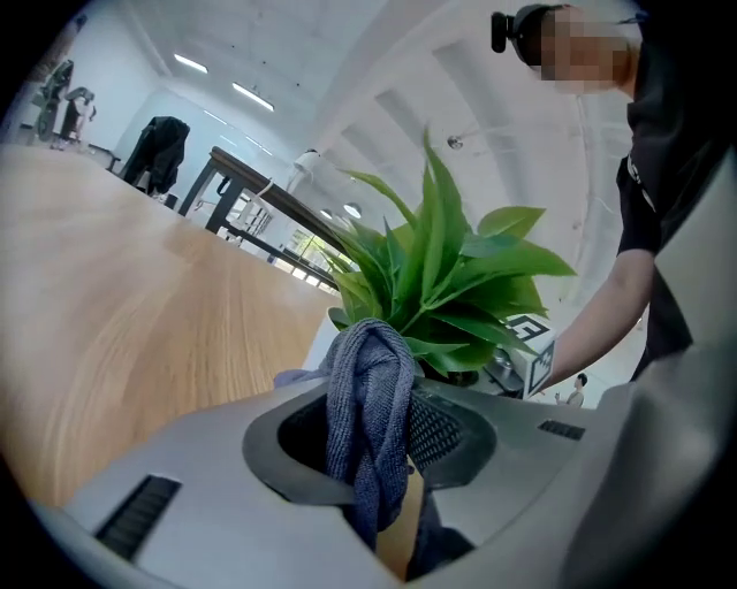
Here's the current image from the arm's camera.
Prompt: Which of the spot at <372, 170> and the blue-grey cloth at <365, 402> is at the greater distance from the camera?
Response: spot at <372, 170>

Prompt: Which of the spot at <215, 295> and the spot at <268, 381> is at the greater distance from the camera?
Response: spot at <215, 295>

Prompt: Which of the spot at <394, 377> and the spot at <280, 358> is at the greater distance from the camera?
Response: spot at <280, 358>

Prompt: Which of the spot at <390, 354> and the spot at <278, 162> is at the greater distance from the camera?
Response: spot at <278, 162>

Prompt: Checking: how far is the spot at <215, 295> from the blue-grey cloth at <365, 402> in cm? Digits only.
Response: 25.8

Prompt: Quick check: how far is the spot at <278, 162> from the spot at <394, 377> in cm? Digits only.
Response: 549.5

